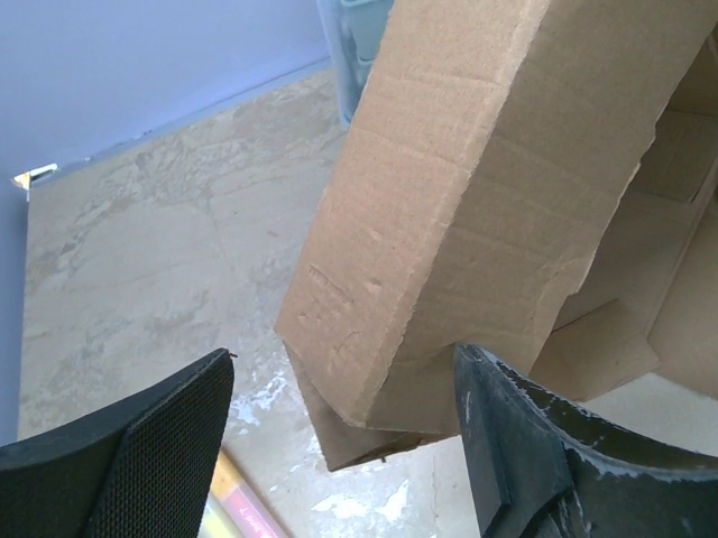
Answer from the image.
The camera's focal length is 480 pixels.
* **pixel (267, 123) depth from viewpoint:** 53.8 cm
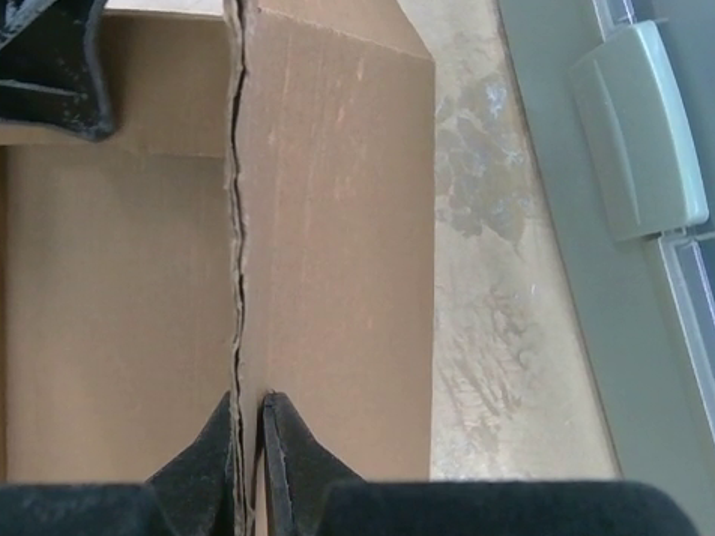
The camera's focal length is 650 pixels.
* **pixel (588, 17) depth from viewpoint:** 32.3 cm
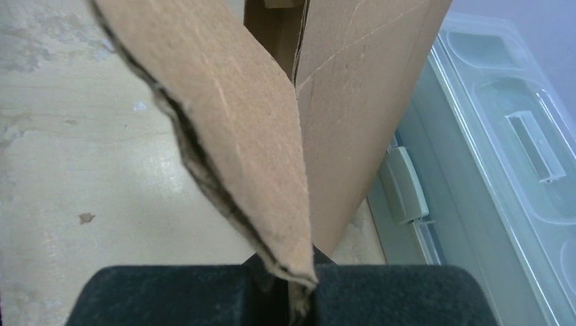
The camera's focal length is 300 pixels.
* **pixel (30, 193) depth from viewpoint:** 35.0 cm
